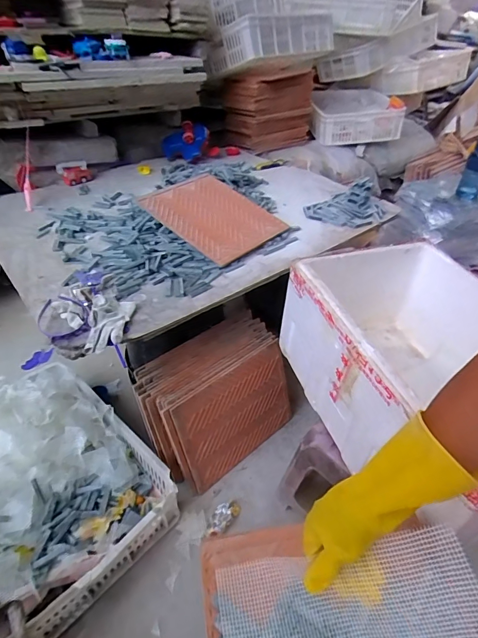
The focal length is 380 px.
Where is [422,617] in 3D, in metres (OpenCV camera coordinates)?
(0.205, 0.333, 0.424)

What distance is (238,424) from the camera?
999mm

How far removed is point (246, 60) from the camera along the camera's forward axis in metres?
1.471

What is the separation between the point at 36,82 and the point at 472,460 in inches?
48.68

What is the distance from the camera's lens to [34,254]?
3.045 feet

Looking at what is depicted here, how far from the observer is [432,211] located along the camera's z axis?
1.421 meters

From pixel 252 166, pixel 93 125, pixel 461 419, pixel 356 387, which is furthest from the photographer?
pixel 252 166

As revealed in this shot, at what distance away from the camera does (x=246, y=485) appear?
99.6 cm

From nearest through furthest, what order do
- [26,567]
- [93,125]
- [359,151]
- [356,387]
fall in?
1. [356,387]
2. [26,567]
3. [93,125]
4. [359,151]

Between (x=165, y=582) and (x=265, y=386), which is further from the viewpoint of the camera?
(x=265, y=386)

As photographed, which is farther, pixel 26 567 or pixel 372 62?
pixel 372 62

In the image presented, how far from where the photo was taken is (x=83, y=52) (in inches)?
43.74

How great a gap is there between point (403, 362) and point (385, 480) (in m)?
0.572

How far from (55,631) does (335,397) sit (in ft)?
2.322

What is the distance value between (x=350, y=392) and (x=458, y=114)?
2.066 m

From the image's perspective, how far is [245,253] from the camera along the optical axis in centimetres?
96.9

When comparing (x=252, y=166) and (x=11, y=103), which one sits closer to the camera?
(x=11, y=103)

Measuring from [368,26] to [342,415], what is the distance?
1.987 metres

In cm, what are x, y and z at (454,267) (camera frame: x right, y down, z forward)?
(45.9, -11.0, 80.9)

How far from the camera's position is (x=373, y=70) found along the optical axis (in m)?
1.951

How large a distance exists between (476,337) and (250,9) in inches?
56.17

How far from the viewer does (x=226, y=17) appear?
141.2 centimetres

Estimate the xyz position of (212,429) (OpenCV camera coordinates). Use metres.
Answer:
(-0.065, 0.274, 0.941)
